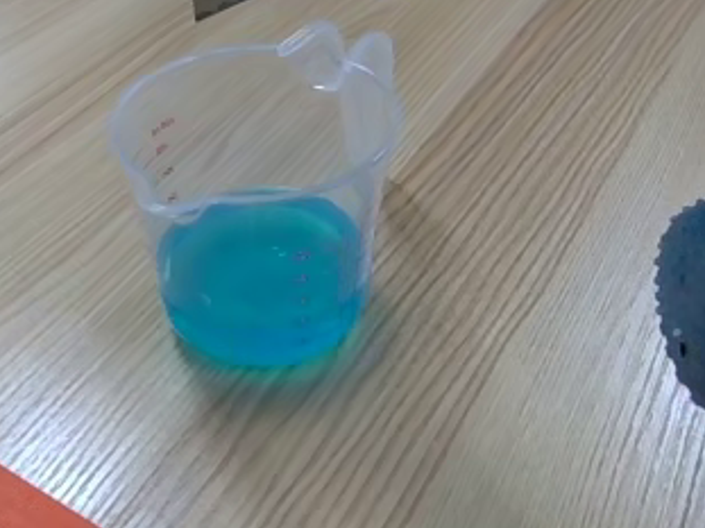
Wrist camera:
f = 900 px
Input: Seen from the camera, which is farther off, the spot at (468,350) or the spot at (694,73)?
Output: Farther: the spot at (694,73)
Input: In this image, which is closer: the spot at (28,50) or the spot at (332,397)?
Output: The closer one is the spot at (332,397).
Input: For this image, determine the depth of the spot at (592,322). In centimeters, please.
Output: Looks like 33.6cm.
